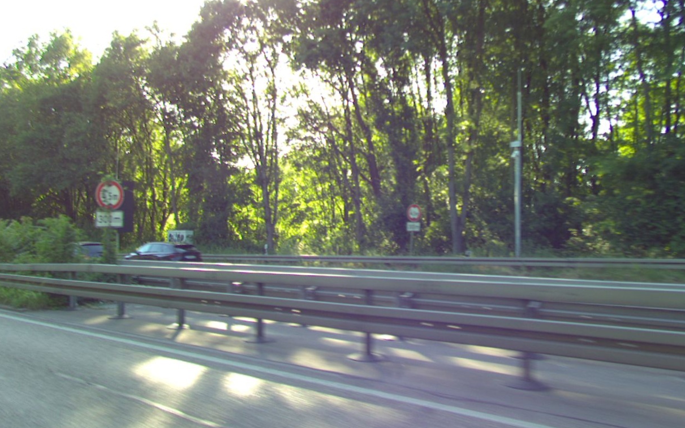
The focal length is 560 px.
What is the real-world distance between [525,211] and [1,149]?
136 ft

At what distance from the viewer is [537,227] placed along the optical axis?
25.3 m

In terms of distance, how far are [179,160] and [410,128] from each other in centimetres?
2073

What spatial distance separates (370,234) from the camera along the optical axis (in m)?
36.0

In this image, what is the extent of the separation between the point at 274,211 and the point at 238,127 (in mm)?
10287

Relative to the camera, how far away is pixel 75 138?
4152 centimetres

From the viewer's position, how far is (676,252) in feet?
65.4

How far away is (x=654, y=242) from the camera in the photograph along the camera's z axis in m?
20.9

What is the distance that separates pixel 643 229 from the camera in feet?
69.0

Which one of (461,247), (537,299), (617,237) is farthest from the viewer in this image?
(461,247)

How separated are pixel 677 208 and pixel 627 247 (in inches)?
83.7

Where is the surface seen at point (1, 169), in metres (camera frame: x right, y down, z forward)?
(-32.13, -4.03, 52.38)

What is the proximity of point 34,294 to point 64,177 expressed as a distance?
33.4 metres

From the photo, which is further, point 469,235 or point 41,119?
point 41,119

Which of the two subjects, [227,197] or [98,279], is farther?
[227,197]

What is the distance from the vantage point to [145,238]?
5644cm

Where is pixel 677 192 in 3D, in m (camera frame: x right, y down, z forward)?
(11.88, -0.74, 20.47)

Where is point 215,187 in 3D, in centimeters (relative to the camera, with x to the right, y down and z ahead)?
(-919, -189, 4071)

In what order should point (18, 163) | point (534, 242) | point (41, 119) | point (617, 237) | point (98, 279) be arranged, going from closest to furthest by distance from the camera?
point (98, 279) → point (617, 237) → point (534, 242) → point (41, 119) → point (18, 163)

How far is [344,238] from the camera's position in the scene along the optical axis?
120 feet

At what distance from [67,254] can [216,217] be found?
27.4 m

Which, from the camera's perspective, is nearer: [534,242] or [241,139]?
[534,242]

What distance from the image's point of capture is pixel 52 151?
43.8 meters
